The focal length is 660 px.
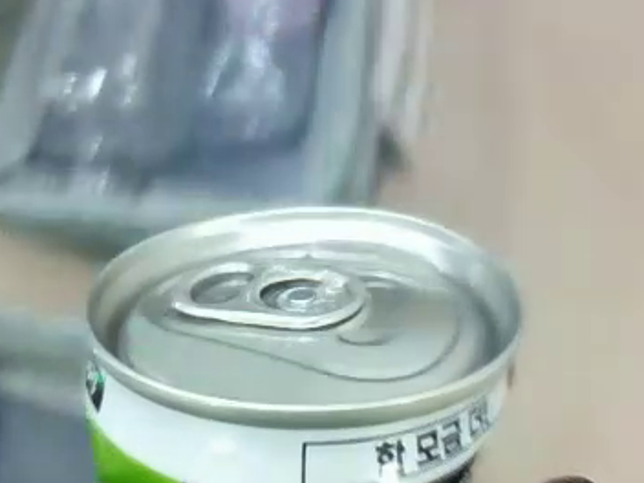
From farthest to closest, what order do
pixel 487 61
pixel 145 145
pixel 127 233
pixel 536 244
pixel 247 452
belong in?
pixel 487 61 → pixel 536 244 → pixel 145 145 → pixel 127 233 → pixel 247 452

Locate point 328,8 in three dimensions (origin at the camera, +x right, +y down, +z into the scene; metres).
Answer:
(0.005, -0.134, 0.367)

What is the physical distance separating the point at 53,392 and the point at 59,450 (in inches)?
1.20

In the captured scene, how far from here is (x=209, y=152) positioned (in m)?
0.35

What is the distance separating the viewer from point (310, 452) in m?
0.09

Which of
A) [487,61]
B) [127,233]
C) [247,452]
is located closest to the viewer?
[247,452]

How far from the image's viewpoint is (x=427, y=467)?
3.63 inches

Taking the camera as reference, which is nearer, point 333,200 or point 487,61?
point 333,200

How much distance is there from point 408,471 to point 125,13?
11.02 inches

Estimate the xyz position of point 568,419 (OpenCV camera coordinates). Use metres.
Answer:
(0.127, 0.089, 0.315)

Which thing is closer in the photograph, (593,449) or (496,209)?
(593,449)

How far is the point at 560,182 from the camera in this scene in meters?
0.35

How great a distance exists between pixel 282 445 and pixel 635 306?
298mm

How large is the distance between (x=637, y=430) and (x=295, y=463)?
0.29 metres

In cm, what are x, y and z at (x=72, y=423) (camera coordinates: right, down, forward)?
(-12.6, 9.2, 31.2)

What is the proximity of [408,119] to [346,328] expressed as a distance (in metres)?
0.26

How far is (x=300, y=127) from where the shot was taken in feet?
1.15

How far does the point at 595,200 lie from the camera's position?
1.141 ft

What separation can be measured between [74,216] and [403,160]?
0.18 metres

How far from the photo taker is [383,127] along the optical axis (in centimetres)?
30.5

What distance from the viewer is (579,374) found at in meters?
0.32

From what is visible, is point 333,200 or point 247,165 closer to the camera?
point 333,200

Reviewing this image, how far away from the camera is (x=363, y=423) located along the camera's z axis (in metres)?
0.09
